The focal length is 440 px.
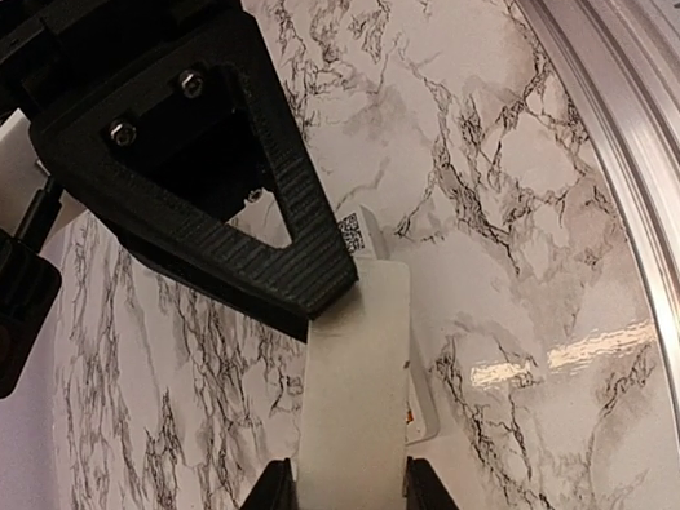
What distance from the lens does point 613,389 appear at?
0.182 m

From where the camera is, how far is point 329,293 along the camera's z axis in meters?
0.091

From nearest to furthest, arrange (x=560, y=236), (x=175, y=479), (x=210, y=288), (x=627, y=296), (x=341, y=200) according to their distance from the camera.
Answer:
(x=210, y=288) → (x=627, y=296) → (x=560, y=236) → (x=341, y=200) → (x=175, y=479)

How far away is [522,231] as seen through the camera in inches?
9.11

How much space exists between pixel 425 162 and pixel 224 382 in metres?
0.227

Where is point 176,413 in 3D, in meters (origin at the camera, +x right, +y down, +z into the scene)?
(-0.147, 0.143, 0.356)

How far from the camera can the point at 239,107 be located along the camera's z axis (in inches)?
4.34

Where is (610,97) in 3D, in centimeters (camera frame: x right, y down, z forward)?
(16.2, -9.4, 21.5)

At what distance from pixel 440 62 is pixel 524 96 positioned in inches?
2.87

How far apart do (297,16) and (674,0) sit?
347 mm

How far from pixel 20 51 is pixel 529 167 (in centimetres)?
24.7

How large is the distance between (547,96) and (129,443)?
1.577 ft

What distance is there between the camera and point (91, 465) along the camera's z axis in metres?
0.430

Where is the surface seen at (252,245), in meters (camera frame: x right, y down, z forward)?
(-0.018, -0.002, 0.091)

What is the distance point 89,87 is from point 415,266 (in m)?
0.209

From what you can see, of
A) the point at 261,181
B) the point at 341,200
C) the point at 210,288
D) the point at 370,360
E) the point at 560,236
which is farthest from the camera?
the point at 341,200

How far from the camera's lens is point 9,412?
19.35 inches

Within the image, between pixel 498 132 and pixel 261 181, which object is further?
pixel 498 132

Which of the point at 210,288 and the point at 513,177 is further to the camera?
the point at 513,177

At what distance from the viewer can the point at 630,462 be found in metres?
0.166

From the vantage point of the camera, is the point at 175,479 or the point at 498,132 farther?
the point at 175,479

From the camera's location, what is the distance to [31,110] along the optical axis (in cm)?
9.5

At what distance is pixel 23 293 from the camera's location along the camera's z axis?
4.25 inches
